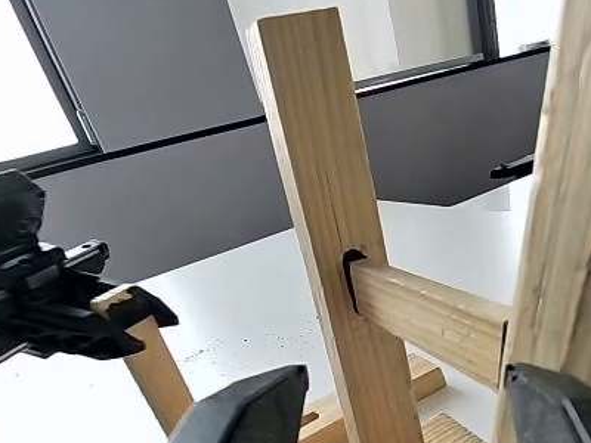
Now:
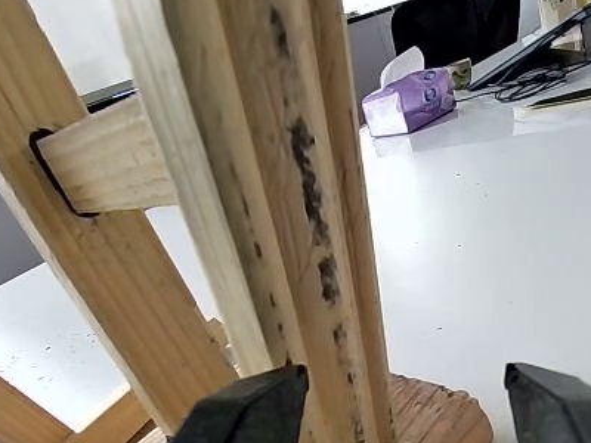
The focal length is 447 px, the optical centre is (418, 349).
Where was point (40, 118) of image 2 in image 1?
[353, 241]
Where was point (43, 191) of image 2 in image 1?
[341, 295]
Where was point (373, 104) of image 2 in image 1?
hidden
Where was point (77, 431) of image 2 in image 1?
out of view
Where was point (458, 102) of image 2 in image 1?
out of view
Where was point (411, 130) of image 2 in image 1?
hidden
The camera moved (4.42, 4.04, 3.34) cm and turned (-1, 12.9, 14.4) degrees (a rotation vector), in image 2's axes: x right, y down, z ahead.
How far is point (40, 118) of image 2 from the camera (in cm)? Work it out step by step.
Match in image 1: (353, 241)
Lens distortion: small
Without the rotation = (353, 241) rotated by (1, -12.9, -14.4) degrees = (217, 259)
Parallax in x = 217 - 40 = 177 px
Pixels from centre = 217 - 418 = -201 px
Depth = (focal length · move right - pixels from centre · move ahead) / parallax = (447 · 4.42 - (-201) · 3.34) / 177 = (1975.74 - (-671.34)) / 177 = 2647.08 / 177 = 15.0 cm
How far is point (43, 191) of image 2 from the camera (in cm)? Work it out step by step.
Match in image 1: (341, 295)
Lens distortion: small
Without the rotation = (341, 295) rotated by (1, -12.9, -14.4) degrees = (219, 319)
Parallax in x = 219 - 43 = 176 px
Pixels from centre = 219 - 418 = -199 px
Depth = (focal length · move right - pixels from centre · move ahead) / parallax = (447 · 4.42 - (-199) · 3.34) / 176 = (1975.74 - (-664.66)) / 176 = 2640.4 / 176 = 15.0 cm
